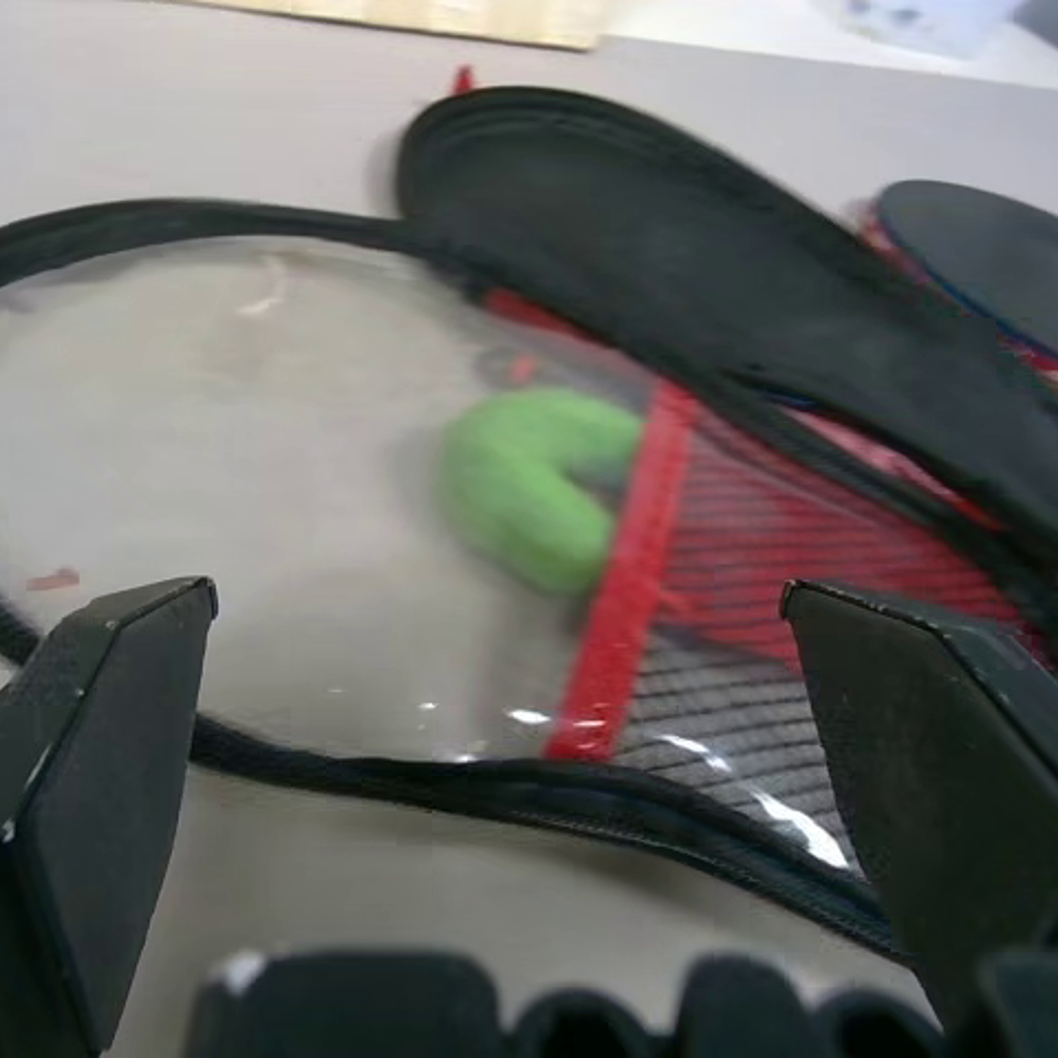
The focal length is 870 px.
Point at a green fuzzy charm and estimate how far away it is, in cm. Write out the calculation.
Pixel: (516, 457)
Edge pixels: (444, 460), (597, 501)
Size in the image = sqrt((597 - 444)^2 + (501 - 460)^2) = 158 px
Real size: about 3.6 cm
Distance = focal length * real size / size in the image = 870 * 3.6 / 158 = 19.8 cm
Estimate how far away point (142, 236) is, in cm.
22.2
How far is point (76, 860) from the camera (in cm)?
6.5
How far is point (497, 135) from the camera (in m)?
0.32
